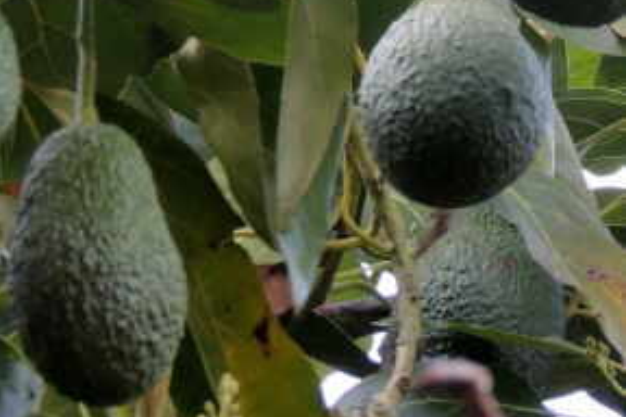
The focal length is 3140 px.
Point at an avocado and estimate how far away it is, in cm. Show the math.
Pixel: (96, 268)
Opposite edges: (79, 127), (111, 405)
Span in the image = √((111 - 79)² + (405 - 127)²) = 280 px
Actual span ≈ 10.1 cm
Depth = focal length · actual span / span in the image = 3140 · 10.1 / 280 = 113.3 cm
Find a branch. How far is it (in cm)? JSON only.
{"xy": [407, 309], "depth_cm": 137.4}
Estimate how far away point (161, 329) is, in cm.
113.8
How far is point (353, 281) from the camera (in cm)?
163.0
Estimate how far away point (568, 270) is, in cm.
146.4
